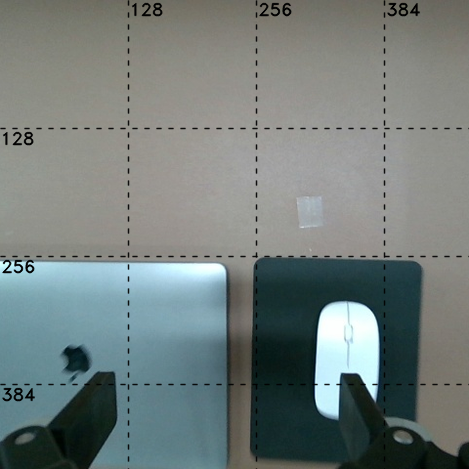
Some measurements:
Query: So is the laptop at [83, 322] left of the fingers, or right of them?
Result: Left.
